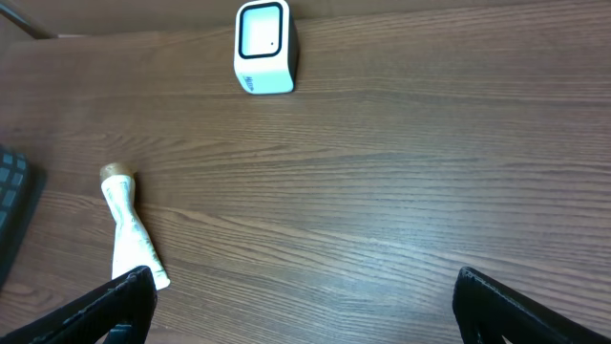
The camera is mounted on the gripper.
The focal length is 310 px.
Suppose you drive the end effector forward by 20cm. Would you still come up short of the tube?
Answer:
Yes
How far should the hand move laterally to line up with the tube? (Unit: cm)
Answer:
24.0cm to the left
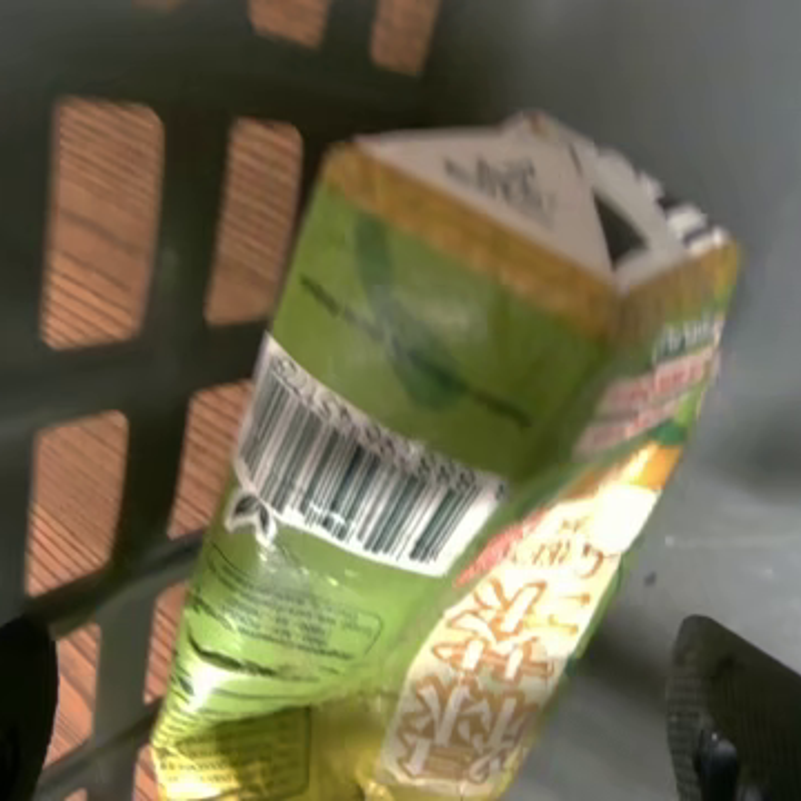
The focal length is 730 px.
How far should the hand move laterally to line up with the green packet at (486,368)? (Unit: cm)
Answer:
1.5cm to the right
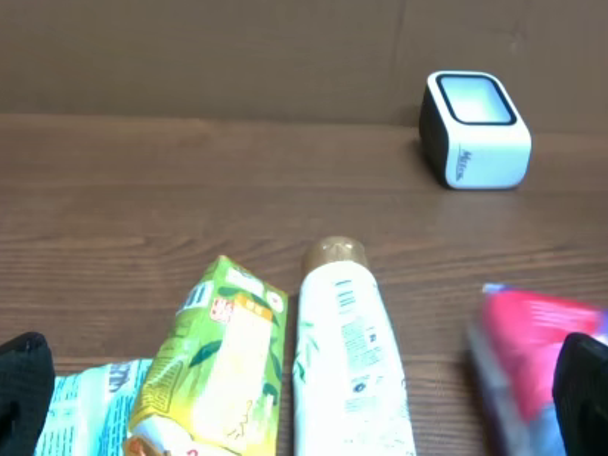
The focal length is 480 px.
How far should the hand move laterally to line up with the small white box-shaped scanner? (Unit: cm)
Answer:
17.8cm to the right
